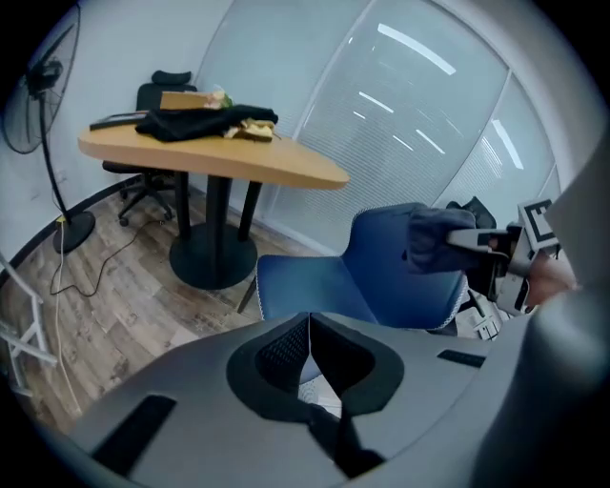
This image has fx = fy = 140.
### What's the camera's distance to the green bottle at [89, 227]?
I can't spot any green bottle.

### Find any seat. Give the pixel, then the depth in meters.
[305, 289], 0.436 m

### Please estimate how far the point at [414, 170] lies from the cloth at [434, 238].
roughly 0.894 m

